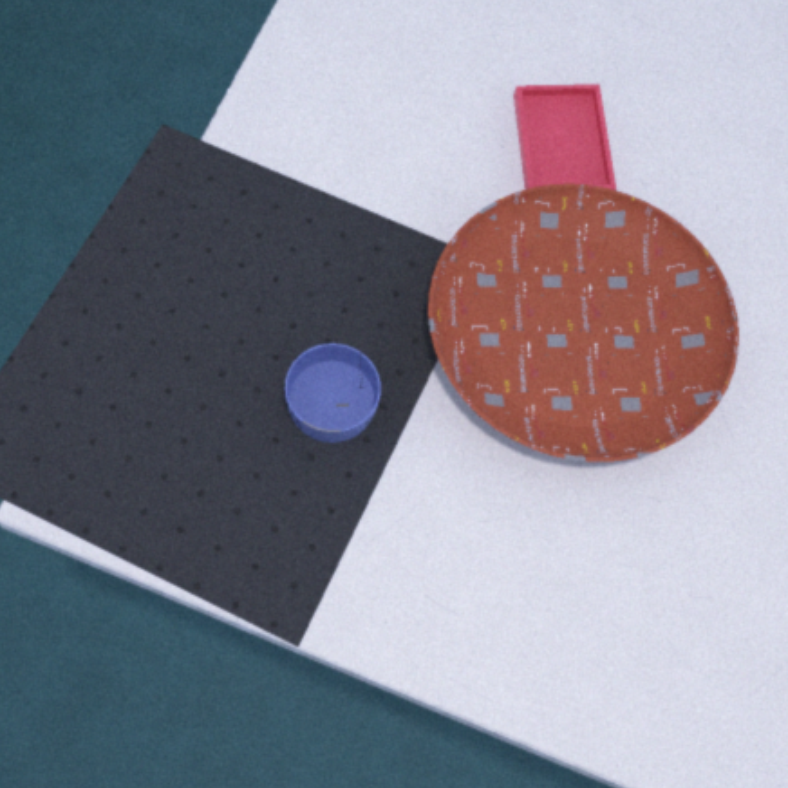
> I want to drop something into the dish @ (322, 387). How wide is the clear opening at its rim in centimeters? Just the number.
7
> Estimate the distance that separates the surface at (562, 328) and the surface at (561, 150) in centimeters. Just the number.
17
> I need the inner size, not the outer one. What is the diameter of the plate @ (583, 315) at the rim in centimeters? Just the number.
23
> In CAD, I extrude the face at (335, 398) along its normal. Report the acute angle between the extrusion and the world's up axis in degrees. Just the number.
0
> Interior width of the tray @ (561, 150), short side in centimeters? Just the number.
6
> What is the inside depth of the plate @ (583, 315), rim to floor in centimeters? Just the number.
2
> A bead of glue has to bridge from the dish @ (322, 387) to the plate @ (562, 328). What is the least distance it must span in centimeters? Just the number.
5
